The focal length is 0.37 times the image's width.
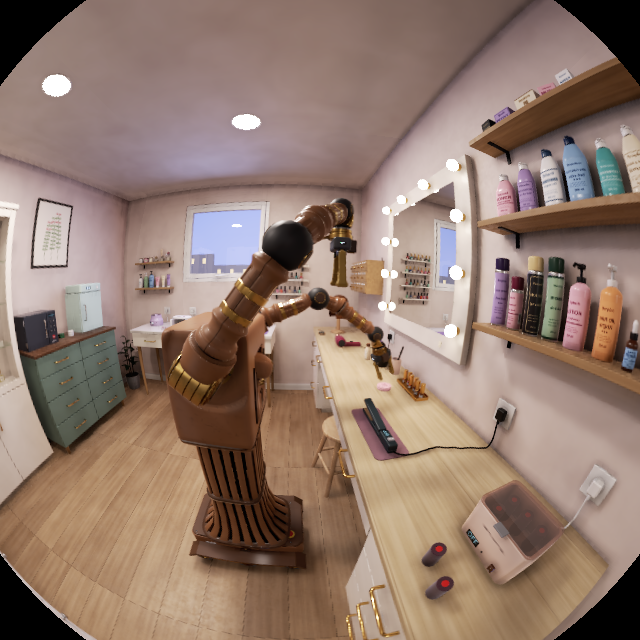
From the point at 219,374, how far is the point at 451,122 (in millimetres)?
1353

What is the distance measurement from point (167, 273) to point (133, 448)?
192.6 cm

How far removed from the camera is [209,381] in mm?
403

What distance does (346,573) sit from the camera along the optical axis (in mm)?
670

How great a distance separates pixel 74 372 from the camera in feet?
3.784

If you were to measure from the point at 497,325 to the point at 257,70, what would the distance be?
148.8 centimetres

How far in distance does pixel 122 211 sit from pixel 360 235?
9.806ft

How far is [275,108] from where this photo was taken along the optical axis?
3.334ft

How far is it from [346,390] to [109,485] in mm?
1744

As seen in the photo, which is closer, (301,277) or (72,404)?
(72,404)

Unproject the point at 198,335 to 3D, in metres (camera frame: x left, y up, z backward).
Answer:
(0.219, -0.028, -0.392)

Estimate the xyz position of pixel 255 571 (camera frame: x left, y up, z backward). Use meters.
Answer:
(0.307, -1.195, -0.649)

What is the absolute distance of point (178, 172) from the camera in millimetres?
1724

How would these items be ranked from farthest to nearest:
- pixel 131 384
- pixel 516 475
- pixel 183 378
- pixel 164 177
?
1. pixel 131 384
2. pixel 164 177
3. pixel 516 475
4. pixel 183 378

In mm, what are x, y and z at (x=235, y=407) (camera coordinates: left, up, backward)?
(212, -220, -547)

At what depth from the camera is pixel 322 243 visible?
2.485 metres

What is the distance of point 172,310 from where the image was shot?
8.051ft

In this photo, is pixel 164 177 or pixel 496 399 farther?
pixel 164 177

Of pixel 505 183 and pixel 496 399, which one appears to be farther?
pixel 496 399

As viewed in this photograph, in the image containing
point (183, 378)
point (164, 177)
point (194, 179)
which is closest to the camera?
point (183, 378)

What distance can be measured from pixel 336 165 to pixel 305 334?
177.7cm

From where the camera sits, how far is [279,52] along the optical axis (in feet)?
1.839

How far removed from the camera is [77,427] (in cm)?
104.8
